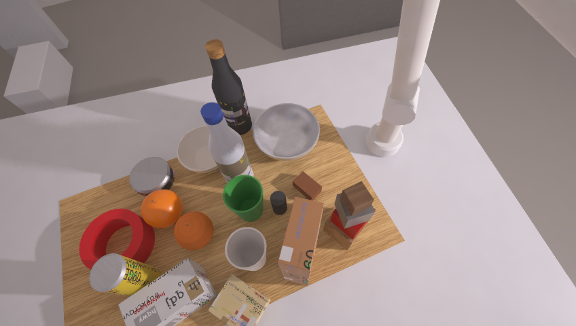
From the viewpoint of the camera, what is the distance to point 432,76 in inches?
29.47

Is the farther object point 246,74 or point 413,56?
point 246,74

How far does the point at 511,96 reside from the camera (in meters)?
1.664

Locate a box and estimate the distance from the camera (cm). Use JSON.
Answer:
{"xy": [169, 297], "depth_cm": 45.5}

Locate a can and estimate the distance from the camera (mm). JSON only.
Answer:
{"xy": [121, 275], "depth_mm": 418}

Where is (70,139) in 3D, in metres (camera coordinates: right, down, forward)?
(-0.524, -0.057, 0.703)

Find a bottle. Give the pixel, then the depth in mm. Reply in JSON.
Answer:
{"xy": [225, 144], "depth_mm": 478}

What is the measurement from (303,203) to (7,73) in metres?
2.509

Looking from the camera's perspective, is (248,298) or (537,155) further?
(537,155)

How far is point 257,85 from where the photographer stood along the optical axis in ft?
2.494

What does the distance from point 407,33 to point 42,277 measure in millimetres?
759

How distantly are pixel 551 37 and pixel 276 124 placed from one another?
7.273ft

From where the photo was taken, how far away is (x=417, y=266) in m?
0.533

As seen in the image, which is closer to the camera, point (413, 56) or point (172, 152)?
point (413, 56)

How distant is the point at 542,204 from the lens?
1.357 metres

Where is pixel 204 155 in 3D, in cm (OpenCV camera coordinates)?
(-18.8, -1.8, 65.9)

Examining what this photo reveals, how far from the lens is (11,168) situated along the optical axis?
0.672m

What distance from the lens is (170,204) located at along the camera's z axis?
545mm

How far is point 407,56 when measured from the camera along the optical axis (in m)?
0.425

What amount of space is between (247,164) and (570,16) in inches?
18.49
